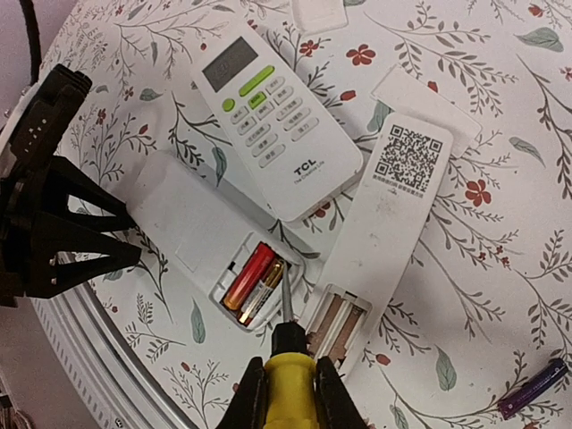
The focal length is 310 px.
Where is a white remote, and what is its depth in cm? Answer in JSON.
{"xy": [300, 158], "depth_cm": 15.7}
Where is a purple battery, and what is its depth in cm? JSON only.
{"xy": [509, 406], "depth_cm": 10.6}
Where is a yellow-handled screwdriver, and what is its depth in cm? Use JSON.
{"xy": [290, 370], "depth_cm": 8.1}
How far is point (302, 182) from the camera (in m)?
0.156
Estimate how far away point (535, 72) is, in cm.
12.3
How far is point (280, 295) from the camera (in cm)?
16.5
